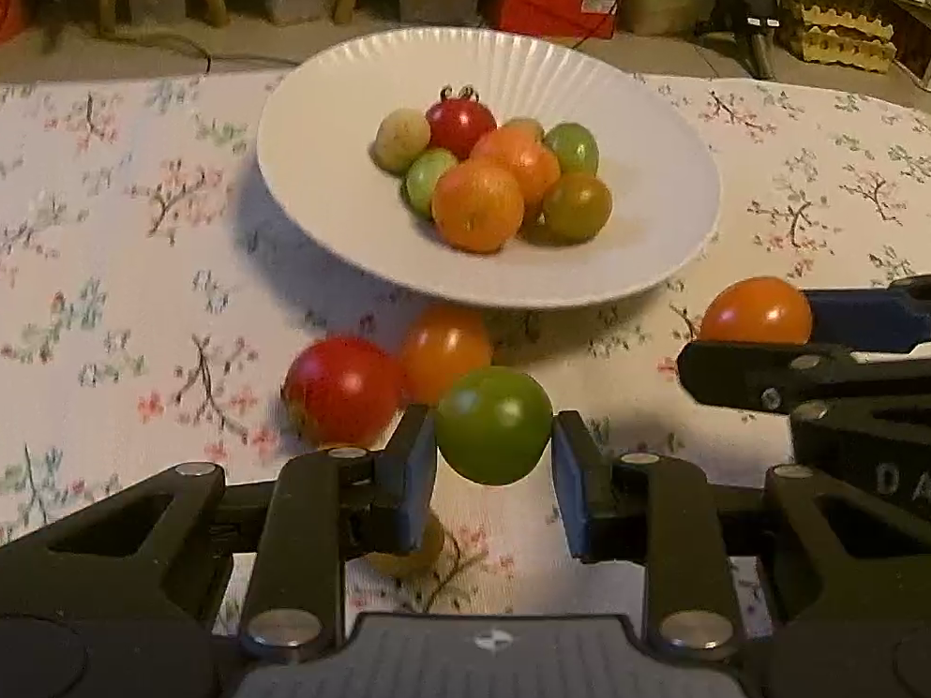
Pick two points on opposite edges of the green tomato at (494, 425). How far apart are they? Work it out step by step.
Real size ≈ 2.6 cm
Edge pixels: (494, 365), (494, 486)
Size in pixels = 486 - 365 = 121 px
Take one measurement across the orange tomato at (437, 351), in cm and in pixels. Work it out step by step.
Real size ≈ 3.4 cm
Edge pixels: (403, 375), (483, 321)
Size in pixels = sqrt((483 - 403)^2 + (375 - 321)^2) = 97 px
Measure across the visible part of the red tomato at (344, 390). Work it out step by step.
Real size ≈ 4.0 cm
Edge pixels: (282, 390), (402, 390)
Size in pixels = 402 - 282 = 120 px
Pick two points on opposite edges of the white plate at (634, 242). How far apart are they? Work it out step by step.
Real size ≈ 20.0 cm
Edge pixels: (257, 127), (718, 212)
Size in pixels = sqrt((718 - 257)^2 + (212 - 127)^2) = 469 px
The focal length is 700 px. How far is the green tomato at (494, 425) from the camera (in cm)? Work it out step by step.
Distance = focal length * real size / size in pixels = 700 * 2.6 / 121 = 15.0 cm
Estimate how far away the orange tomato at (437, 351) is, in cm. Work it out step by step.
Distance = focal length * real size / size in pixels = 700 * 3.4 / 97 = 24.5 cm
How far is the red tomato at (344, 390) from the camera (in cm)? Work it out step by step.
Distance = focal length * real size / size in pixels = 700 * 4.0 / 120 = 23.3 cm
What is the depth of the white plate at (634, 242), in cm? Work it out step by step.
Distance = focal length * real size / size in pixels = 700 * 20.0 / 469 = 29.9 cm
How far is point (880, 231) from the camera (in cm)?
35.8
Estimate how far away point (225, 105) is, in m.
0.364
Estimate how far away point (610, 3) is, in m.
1.203
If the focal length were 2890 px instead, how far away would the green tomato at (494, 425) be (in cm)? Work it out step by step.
Distance = focal length * real size / size in pixels = 2890 * 2.6 / 121 = 62.1 cm
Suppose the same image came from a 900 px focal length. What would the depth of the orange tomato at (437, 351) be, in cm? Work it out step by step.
Distance = focal length * real size / size in pixels = 900 * 3.4 / 97 = 31.5 cm
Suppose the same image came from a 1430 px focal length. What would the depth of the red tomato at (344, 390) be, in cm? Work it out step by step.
Distance = focal length * real size / size in pixels = 1430 * 4.0 / 120 = 47.7 cm
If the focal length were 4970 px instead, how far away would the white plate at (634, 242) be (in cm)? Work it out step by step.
Distance = focal length * real size / size in pixels = 4970 * 20.0 / 469 = 211.9 cm
